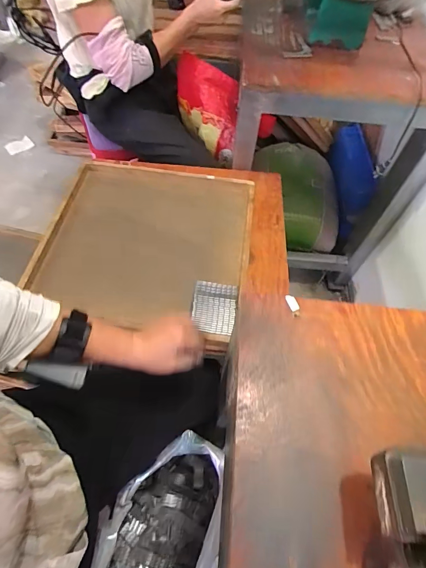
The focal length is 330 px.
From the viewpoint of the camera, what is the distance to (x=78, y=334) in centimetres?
41.7

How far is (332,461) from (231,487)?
0.326ft

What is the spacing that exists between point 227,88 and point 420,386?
85.9cm

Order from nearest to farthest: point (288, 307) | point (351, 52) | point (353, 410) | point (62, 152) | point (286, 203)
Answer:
point (353, 410)
point (288, 307)
point (351, 52)
point (286, 203)
point (62, 152)

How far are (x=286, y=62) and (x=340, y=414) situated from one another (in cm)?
74.3

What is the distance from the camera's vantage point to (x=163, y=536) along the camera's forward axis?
2.214ft

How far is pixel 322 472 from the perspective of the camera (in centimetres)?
31.1

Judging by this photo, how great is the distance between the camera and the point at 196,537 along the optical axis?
67.4cm

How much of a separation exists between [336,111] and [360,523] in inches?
28.80

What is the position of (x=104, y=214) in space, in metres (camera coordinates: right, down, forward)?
(-0.230, -0.147, 0.708)

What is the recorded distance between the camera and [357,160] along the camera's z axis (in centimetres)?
113.4

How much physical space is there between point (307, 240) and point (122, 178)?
71.6 cm

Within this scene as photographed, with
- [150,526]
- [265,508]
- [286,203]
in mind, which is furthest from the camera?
[286,203]

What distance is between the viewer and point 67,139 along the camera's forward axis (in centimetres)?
157.9

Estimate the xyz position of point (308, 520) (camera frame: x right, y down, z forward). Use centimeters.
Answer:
(8.3, 20.7, 29.1)

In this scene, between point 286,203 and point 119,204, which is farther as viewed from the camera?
point 286,203

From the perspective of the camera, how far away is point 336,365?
0.36m

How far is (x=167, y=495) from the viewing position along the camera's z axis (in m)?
0.71

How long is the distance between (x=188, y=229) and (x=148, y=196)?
12.6 centimetres

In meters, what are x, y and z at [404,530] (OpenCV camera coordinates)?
(0.128, 0.164, 0.222)

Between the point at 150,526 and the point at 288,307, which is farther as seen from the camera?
the point at 150,526

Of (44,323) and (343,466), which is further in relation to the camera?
(44,323)

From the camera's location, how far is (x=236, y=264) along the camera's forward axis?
2.180ft
